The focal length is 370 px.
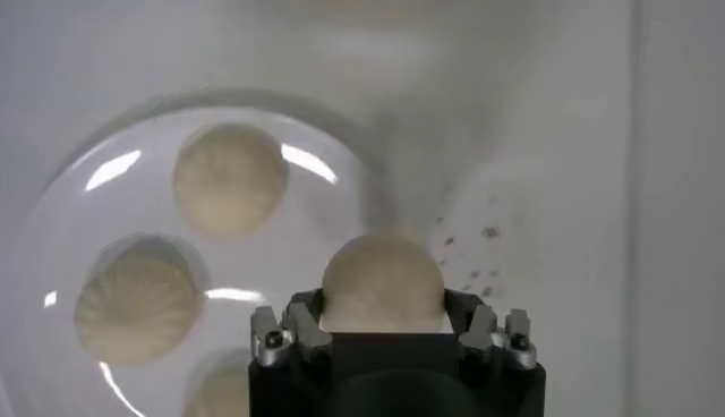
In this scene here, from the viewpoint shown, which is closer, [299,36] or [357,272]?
[357,272]

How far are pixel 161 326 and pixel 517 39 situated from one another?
18.65 inches

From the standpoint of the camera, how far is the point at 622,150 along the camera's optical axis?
1.410ft

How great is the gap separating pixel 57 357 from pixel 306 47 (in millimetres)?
363

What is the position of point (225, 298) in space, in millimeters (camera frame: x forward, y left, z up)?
(351, 133, -84)

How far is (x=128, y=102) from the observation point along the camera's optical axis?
33.8cm

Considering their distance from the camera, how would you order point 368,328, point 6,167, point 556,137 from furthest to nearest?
point 556,137 > point 6,167 > point 368,328

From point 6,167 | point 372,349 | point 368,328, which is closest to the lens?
point 372,349

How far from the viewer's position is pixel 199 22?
1.150 ft

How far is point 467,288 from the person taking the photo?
39.9 cm

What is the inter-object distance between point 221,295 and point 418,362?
26.1cm

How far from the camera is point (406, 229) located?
387mm

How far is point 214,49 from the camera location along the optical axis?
352mm

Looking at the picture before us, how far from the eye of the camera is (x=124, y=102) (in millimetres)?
337

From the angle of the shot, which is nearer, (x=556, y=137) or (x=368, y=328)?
(x=368, y=328)

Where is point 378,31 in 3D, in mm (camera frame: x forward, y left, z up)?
(383, -13, 186)

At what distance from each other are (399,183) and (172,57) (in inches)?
9.77

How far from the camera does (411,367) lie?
0.457 ft

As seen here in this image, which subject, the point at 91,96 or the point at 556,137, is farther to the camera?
the point at 556,137

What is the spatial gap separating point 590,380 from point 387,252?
348 millimetres

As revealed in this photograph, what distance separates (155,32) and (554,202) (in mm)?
447

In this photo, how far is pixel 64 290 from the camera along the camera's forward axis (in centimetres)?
32.1

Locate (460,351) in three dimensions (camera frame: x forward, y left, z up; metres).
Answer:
(0.152, -0.039, -0.058)
